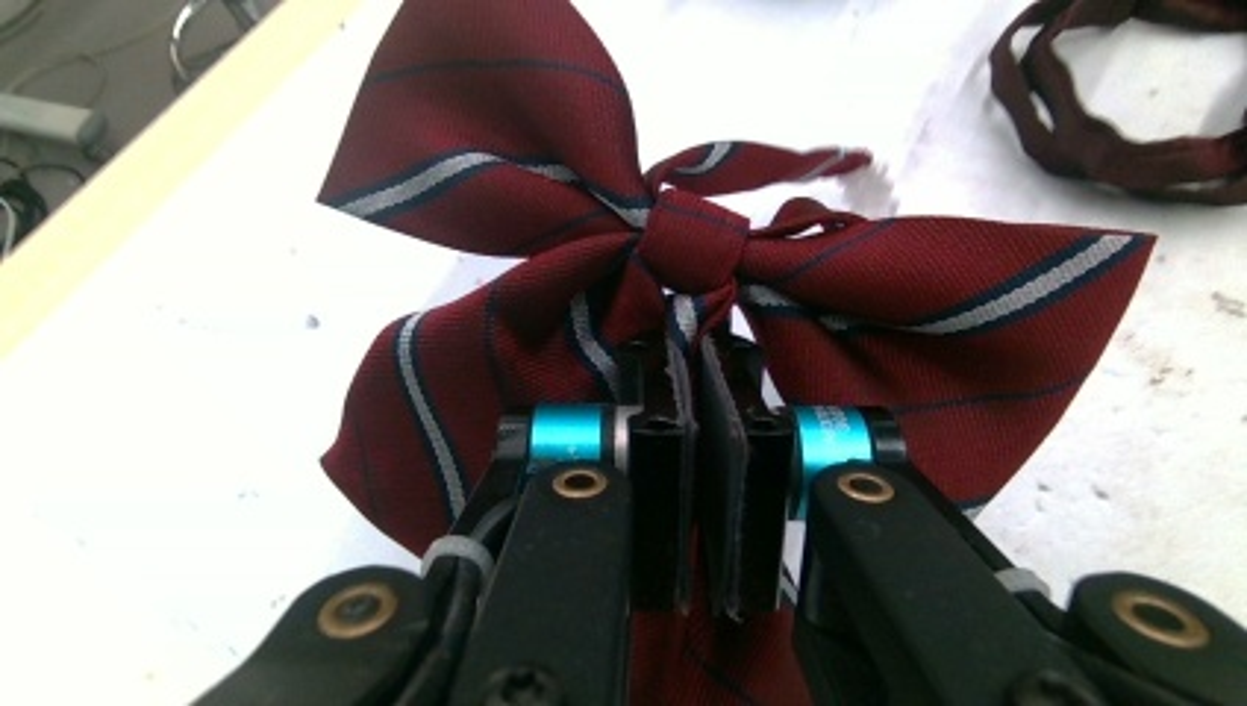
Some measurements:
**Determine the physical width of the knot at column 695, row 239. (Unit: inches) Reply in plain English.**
The knot at column 695, row 239 has a width of 0.5 in.

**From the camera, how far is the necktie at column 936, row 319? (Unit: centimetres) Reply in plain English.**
Along the camera's viewing axis, the necktie at column 936, row 319 is 8.2 cm out.

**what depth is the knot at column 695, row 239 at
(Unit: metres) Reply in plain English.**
The knot at column 695, row 239 has a depth from the camera of 0.085 m.

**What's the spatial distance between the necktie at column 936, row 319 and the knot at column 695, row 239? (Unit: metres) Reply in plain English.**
The actual distance between the necktie at column 936, row 319 and the knot at column 695, row 239 is close to 0.033 m.

